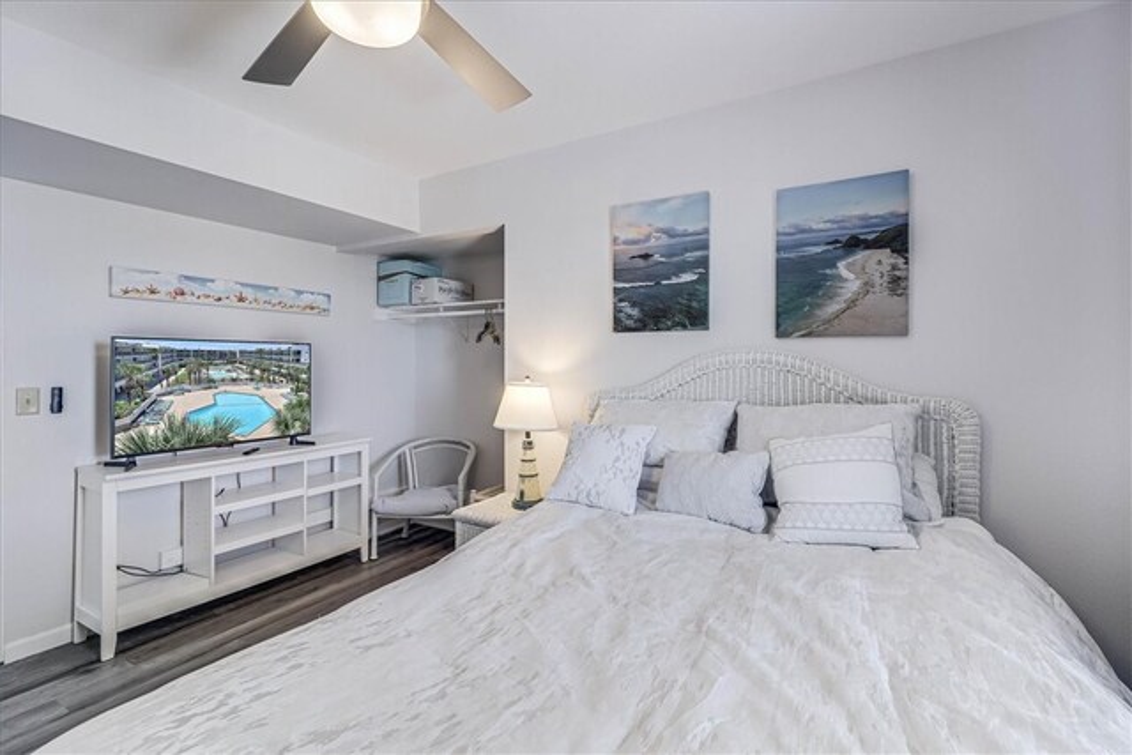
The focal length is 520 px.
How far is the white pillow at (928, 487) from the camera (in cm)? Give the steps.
Opposite edges: (921, 453), (933, 521)
Physical span ≈ 25.2 cm
Span in pixels = sqrt((933 - 921)^2 + (521 - 453)^2) = 69 px
Distance = focal length * physical span / span in pixels = 520 * 25.2 / 69 = 189.9 cm
